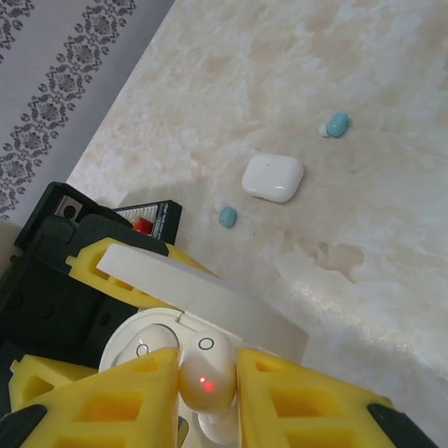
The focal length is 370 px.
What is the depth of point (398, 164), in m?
0.290
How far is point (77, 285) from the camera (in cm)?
16.3
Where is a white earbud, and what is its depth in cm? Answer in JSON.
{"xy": [156, 336], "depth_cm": 11.0}
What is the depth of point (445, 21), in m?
0.308
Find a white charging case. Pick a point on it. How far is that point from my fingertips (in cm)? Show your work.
Where the fingertips would meet: pixel (208, 366), depth ≈ 9.3 cm
White charging case: pixel (273, 176), depth ≈ 34.0 cm
Forward = object depth − fingertip depth = 34.0 − 9.3 = 24.7 cm
Right of the fingertips ≈ 6.2 cm
Down from the fingertips ≈ -8.3 cm
Distance = √(forward² + right² + down²) = √(24.7² + 6.2² + (-8.3)²) = 26.8 cm
